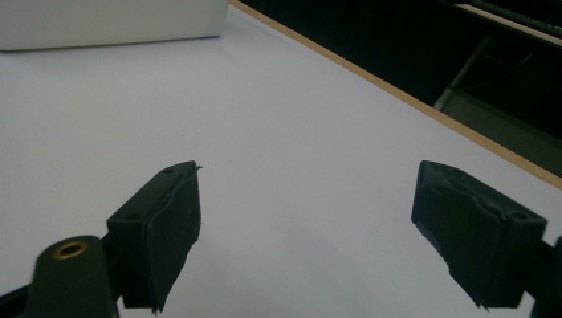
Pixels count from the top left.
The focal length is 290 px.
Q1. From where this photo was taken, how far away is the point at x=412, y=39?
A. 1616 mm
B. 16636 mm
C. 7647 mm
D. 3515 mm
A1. A. 1616 mm

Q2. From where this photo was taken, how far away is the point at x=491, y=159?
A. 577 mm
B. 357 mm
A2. B. 357 mm

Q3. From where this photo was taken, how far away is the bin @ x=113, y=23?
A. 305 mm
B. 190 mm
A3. A. 305 mm

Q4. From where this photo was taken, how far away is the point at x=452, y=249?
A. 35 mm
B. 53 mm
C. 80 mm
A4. C. 80 mm

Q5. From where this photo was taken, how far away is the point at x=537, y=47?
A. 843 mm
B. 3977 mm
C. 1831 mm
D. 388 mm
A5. A. 843 mm

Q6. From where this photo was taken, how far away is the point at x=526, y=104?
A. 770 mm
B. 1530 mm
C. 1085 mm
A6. B. 1530 mm

